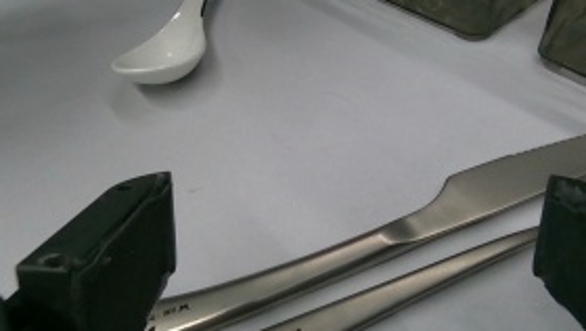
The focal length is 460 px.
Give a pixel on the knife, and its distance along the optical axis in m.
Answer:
[411, 225], 0.155 m

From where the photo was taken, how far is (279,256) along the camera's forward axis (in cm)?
15.8

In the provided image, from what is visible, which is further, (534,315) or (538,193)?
(538,193)

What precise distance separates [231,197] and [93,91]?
11.5cm

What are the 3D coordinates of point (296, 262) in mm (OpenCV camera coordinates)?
(1, 33, 154)

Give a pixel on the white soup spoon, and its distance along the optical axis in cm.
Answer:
(164, 45), 24.7 cm

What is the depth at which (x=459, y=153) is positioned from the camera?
0.580 feet

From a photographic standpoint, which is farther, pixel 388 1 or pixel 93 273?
pixel 388 1

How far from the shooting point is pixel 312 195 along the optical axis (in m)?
0.174

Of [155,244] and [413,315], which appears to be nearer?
[155,244]

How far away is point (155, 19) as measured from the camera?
0.285 metres

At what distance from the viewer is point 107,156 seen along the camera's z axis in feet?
0.675

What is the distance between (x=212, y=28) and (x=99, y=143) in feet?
0.324

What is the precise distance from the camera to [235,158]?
19.3 centimetres

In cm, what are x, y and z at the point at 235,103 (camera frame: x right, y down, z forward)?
(-2.7, -2.9, 21.8)

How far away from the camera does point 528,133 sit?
179 millimetres

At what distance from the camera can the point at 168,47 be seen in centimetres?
24.5

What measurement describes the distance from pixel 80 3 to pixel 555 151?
30.5 centimetres

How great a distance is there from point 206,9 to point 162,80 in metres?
0.084
